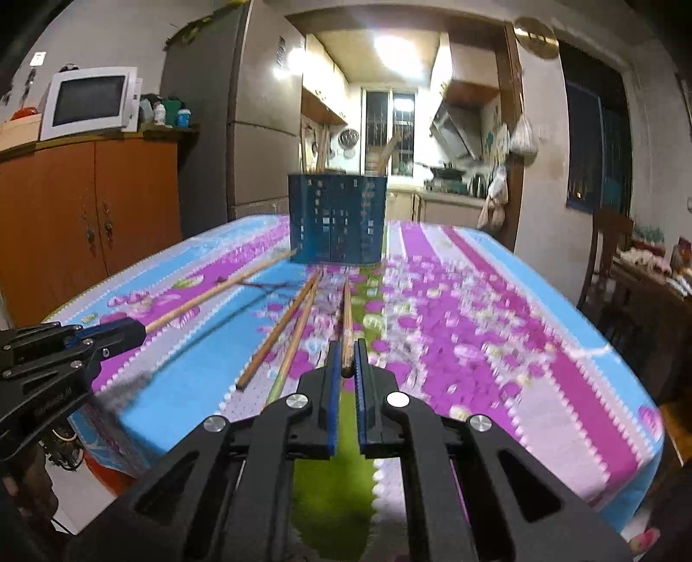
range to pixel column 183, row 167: 96.0 centimeters.
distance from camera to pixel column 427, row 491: 4.5 centimeters.
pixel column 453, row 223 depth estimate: 169.1 centimeters.
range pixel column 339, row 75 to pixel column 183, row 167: 258.6 centimeters.
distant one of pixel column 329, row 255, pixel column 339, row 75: Pixel column 339, row 75.
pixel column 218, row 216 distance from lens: 100.1 centimeters.
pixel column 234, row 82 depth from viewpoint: 76.4 centimeters.
